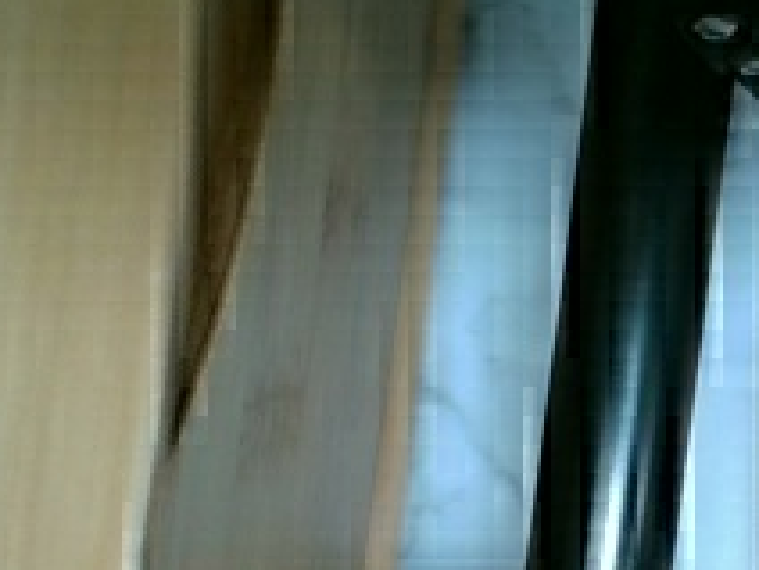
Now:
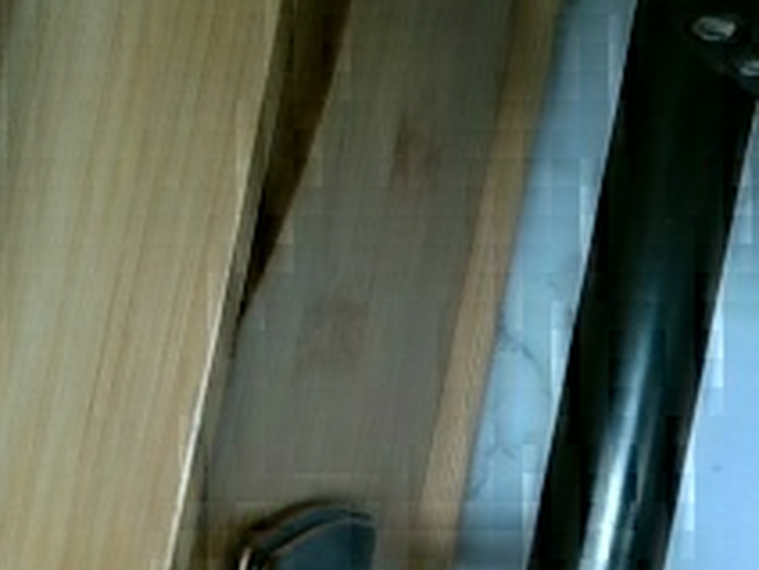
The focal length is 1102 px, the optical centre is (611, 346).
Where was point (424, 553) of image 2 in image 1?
out of view
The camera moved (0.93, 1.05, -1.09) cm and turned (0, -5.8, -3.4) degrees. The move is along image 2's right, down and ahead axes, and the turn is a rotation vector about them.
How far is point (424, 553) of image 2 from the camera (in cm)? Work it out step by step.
Same point in image 1: out of view, so can't triangulate
Depth ≈ 23.4 cm
